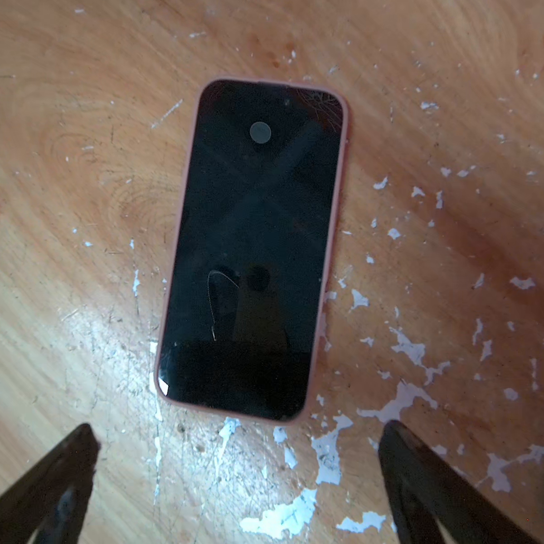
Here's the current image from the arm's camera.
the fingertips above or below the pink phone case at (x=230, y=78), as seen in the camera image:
Below.
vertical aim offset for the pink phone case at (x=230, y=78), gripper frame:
Up: 9.8 cm.
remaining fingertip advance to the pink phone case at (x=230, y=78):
12.0 cm.
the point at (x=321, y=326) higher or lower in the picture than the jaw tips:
Higher.
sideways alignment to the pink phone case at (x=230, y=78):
Left: 0.7 cm.
